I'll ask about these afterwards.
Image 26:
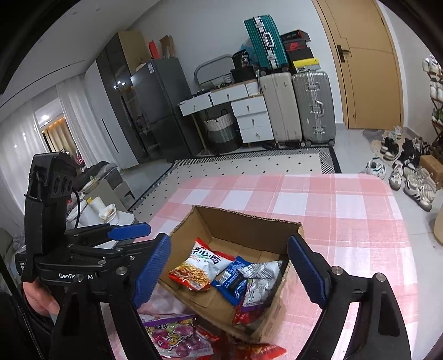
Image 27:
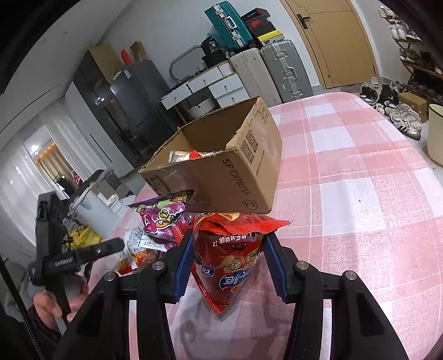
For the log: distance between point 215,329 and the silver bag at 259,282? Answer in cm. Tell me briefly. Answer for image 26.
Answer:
About 11.5 centimetres.
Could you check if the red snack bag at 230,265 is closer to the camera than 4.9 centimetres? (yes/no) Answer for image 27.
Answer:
No.
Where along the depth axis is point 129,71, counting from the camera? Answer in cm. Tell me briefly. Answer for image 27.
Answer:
160.4 centimetres or so.
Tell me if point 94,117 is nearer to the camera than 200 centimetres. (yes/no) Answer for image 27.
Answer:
No.
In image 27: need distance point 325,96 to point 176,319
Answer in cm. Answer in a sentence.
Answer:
I'd say 64.2 centimetres.
